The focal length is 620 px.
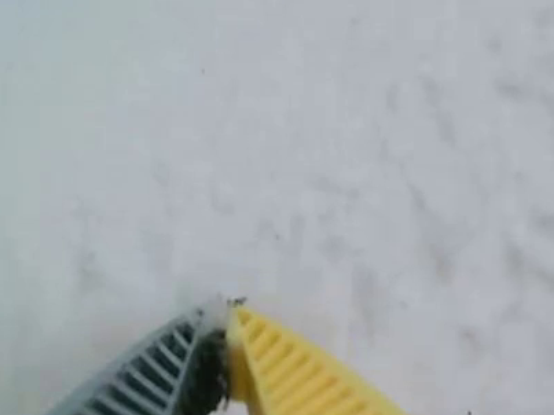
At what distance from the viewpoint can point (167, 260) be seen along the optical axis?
194mm

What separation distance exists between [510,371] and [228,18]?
0.162 m

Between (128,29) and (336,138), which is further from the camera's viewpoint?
(128,29)

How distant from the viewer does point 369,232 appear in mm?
188

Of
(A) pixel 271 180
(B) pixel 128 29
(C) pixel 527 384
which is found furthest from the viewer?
(B) pixel 128 29

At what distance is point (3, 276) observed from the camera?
200mm

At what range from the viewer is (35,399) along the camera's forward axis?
0.588 feet

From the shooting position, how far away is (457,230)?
0.605 feet

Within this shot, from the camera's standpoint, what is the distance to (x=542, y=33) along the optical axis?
21.5cm

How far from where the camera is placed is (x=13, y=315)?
7.60 inches

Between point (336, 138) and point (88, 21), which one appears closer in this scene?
point (336, 138)

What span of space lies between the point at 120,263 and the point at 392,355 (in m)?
0.088

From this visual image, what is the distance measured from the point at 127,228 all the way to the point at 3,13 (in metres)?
0.132

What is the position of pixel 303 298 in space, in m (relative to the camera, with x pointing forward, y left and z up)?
(0.181, -0.008, -0.027)

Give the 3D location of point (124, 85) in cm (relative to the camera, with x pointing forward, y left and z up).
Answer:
(23.2, 5.8, 4.6)

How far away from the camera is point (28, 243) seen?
0.671 feet

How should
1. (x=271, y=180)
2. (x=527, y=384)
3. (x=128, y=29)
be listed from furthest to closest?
(x=128, y=29) > (x=271, y=180) > (x=527, y=384)

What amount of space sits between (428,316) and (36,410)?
4.49 inches

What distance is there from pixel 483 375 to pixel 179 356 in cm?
8.9

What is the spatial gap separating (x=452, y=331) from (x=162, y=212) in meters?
0.096

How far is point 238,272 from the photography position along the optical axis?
0.618ft

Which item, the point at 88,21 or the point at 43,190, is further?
the point at 88,21

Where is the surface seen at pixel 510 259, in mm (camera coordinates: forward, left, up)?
(178, -66, -15)
